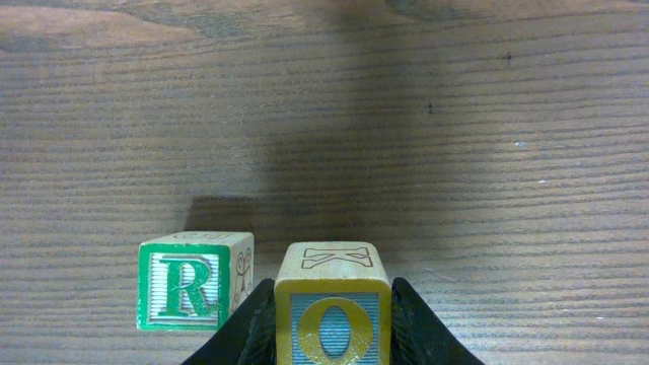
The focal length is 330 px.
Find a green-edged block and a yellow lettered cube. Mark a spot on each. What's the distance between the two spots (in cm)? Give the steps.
Green-edged block: at (195, 273), depth ≈ 10.4 cm
Yellow lettered cube: at (332, 284), depth ≈ 8.0 cm
Gap across the image ≈ 4.3 cm
Depth gap = 10.4 - 8.0 = 2.4 cm
Distance = √(gap across the image² + depth gap²) = √(4.3² + 2.4²) = 4.9 cm
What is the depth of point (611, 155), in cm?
13.1
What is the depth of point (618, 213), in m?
0.130
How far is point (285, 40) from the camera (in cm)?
13.5
